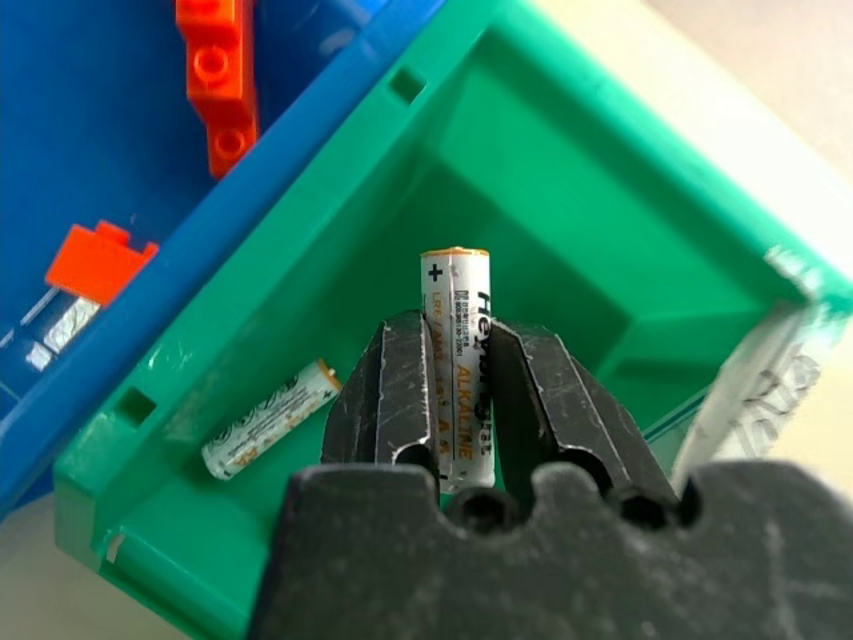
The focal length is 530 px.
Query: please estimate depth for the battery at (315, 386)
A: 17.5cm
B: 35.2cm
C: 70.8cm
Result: A
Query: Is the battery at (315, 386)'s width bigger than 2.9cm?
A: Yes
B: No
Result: B
